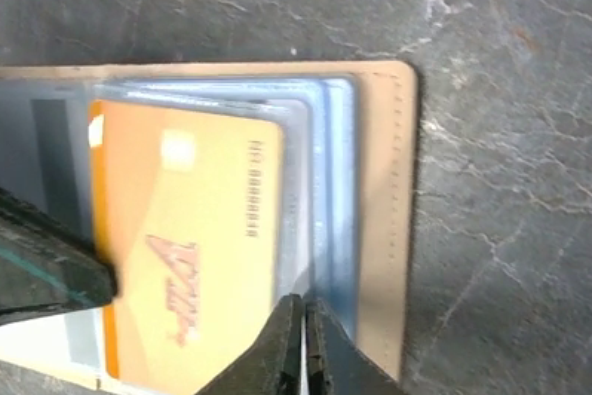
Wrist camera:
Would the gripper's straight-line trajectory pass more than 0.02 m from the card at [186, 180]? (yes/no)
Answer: yes
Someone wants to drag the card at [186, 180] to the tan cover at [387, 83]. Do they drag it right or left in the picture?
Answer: right
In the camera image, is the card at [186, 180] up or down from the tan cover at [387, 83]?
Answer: down
